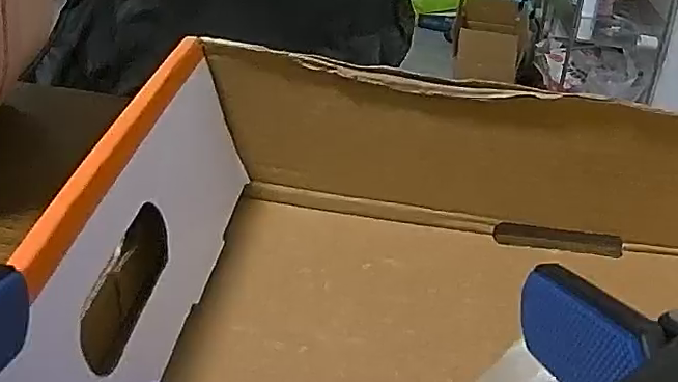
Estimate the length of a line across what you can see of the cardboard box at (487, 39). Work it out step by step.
Physical size ≈ 18.8 cm
Endpoints: (454, 35), (526, 44)
Apparent size = sqrt((526 - 454)^2 + (44 - 35)^2) = 73 px
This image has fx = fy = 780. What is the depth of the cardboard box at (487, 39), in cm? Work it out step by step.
Distance = focal length * physical size / apparent size = 780 * 18.8 / 73 = 200.9 cm
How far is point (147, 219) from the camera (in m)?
0.242
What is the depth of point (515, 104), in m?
0.294
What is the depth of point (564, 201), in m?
0.307
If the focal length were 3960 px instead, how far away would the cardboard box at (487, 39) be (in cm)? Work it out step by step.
Distance = focal length * physical size / apparent size = 3960 * 18.8 / 73 = 1019.8 cm
